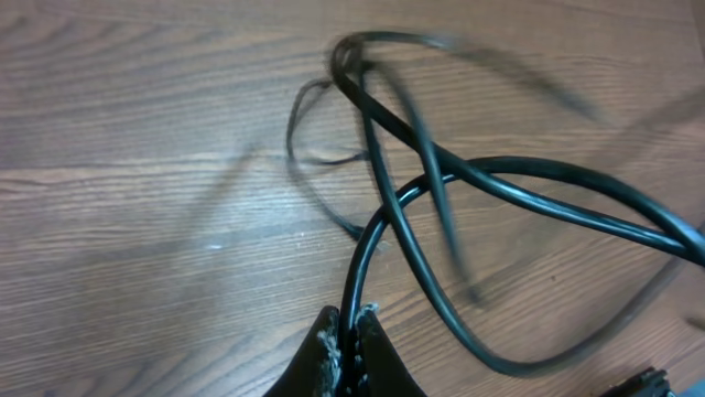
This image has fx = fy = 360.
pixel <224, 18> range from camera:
13.5 inches
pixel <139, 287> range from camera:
11.3 inches
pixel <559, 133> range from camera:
20.4 inches
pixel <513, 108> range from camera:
19.2 inches
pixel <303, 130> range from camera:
14.2 inches
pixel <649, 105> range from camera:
24.7 inches
